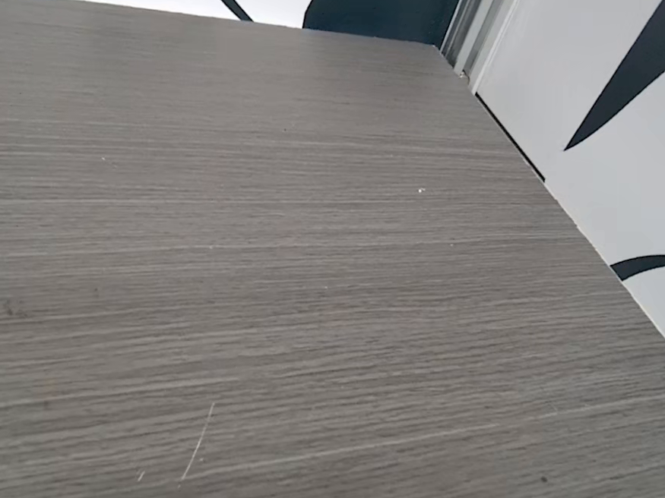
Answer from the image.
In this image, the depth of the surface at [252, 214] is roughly 9.8 inches.
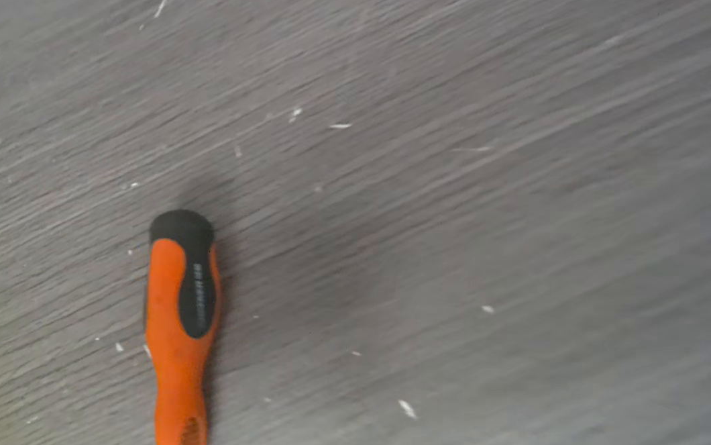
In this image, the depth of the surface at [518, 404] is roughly 6.1 inches.
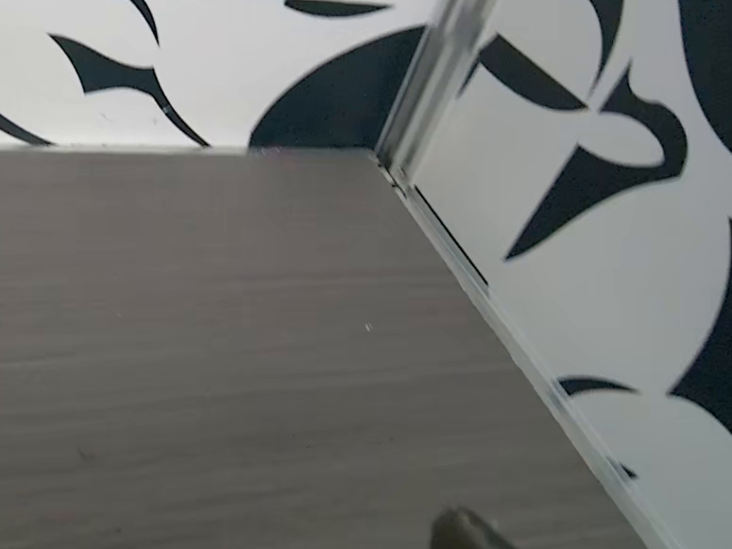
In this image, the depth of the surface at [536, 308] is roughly 22.8 inches.
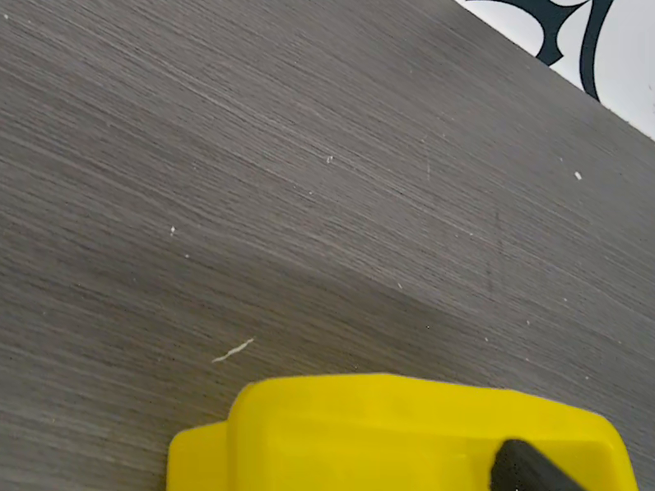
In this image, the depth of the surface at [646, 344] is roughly 19.3 inches.
